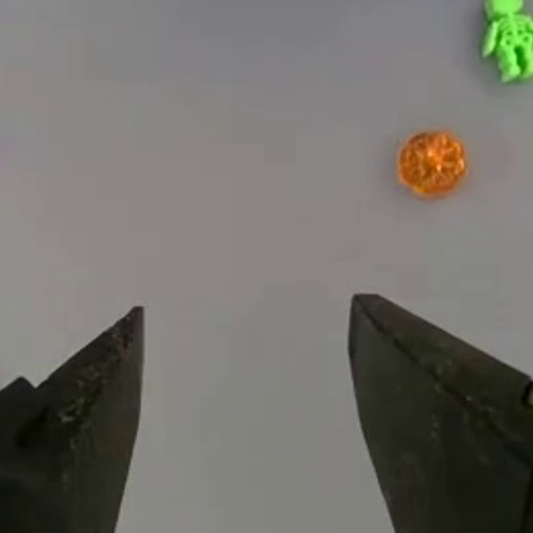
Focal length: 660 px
Nudge the orange pumpkin a little leftward in the picture: are the green skeleton and the orange pumpkin then further apart or closer together? Further apart
If the green skeleton slides left in the image, does the sideways gap between it and the orange pumpkin get smaller? Yes
